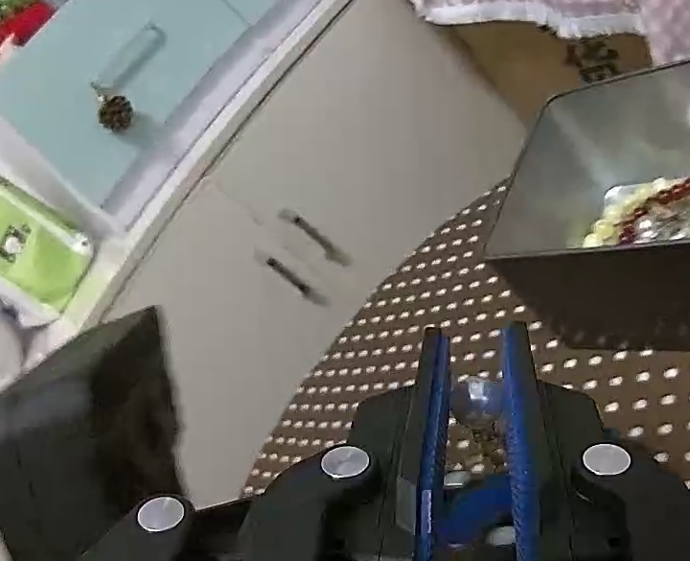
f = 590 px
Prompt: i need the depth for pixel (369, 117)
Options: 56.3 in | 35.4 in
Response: 35.4 in

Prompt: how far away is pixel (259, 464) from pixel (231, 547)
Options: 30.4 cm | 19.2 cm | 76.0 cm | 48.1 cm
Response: 30.4 cm

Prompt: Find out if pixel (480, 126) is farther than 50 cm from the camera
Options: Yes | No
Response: Yes

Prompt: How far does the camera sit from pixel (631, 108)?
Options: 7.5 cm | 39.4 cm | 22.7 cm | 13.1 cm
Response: 22.7 cm

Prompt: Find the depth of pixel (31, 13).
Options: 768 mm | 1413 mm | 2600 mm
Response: 768 mm

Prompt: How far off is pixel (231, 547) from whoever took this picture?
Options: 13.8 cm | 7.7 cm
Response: 7.7 cm

